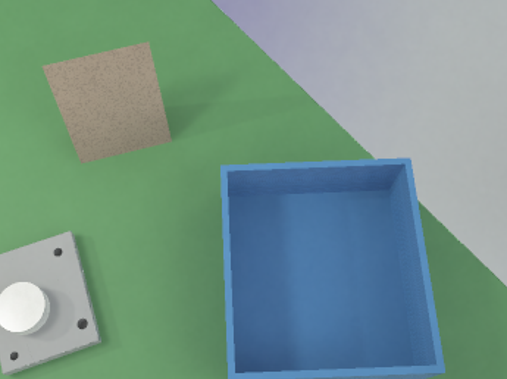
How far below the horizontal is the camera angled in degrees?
71°.
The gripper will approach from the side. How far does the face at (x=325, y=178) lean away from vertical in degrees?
0°.
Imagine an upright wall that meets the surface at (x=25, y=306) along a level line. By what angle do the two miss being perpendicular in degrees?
0°.
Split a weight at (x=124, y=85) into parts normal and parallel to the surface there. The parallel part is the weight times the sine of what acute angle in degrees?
72°.
